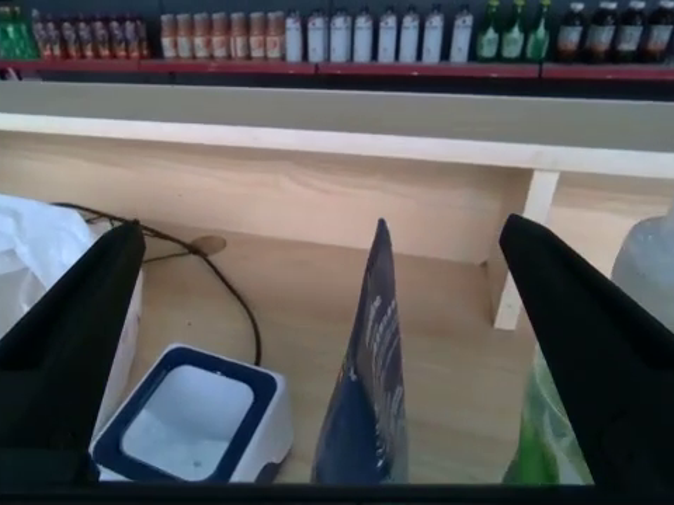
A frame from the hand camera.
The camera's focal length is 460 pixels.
### The scanner located at (195, 429) nearer to the lens than the point at (129, 49)?
yes

### Next, the distance between the scanner located at (195, 429) and the point at (452, 247). Roughly is fine.
approx. 34 cm

### Report the point-to-point distance between the point at (129, 49) and the point at (156, 312). Roughly is fine.
approx. 169 cm

### What depth does the camera see the point at (485, 422) at? Roughly is fine.
approx. 35 cm

